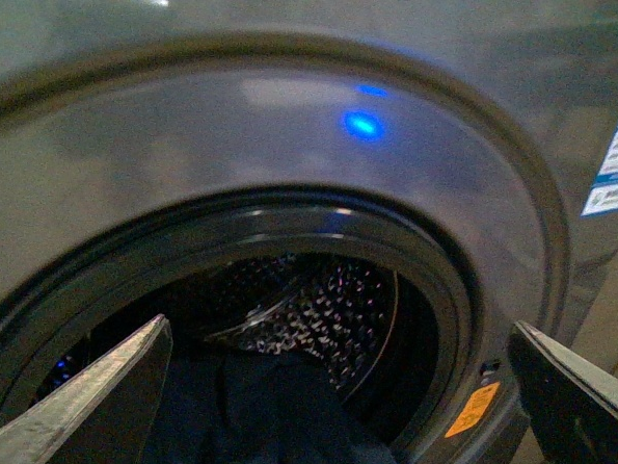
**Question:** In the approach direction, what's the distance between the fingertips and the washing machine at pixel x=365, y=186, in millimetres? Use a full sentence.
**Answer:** The gripper's remaining advance to be level with the washing machine at pixel x=365, y=186 is 110 millimetres.

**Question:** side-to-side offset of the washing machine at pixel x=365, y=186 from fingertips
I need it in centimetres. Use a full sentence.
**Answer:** The left-right offset of the washing machine at pixel x=365, y=186 with respect to the end effector is 2.4 centimetres to the right.

